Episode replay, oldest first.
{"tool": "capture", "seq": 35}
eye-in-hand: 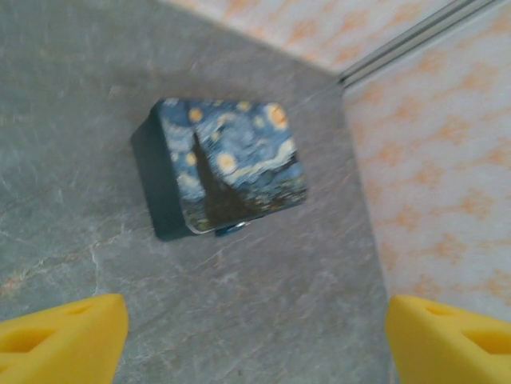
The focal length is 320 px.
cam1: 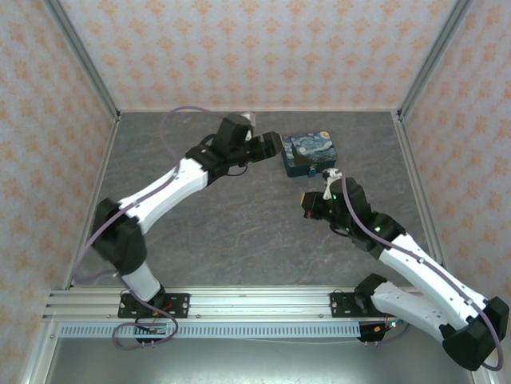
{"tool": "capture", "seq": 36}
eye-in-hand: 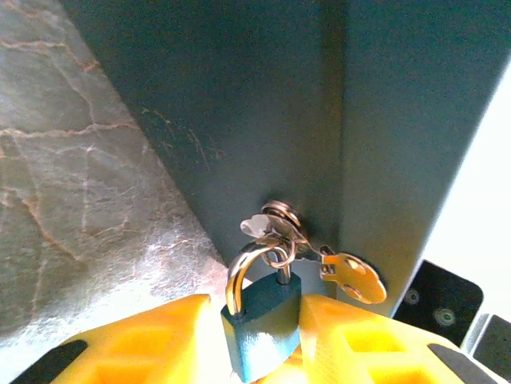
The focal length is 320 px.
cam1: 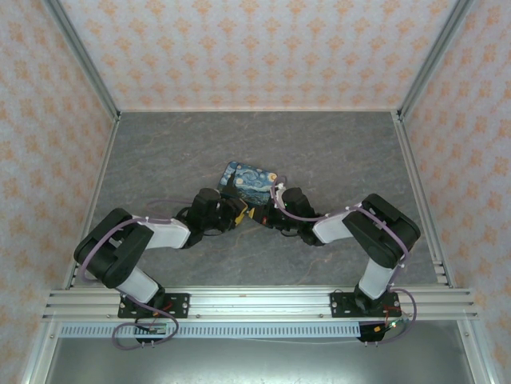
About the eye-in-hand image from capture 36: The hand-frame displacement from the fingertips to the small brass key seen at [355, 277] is 2.6 centimeters right, 1.5 centimeters up and 0.4 centimeters back.
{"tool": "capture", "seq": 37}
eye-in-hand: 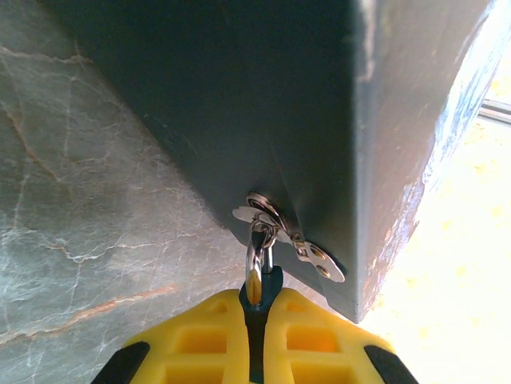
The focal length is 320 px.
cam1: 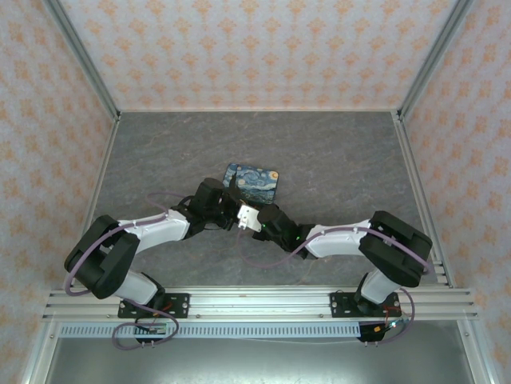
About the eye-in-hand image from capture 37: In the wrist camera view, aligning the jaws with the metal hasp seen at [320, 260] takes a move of 1.9 centimeters right and 1.4 centimeters up.
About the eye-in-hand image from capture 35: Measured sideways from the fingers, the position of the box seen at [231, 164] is 2.5 centimeters left.
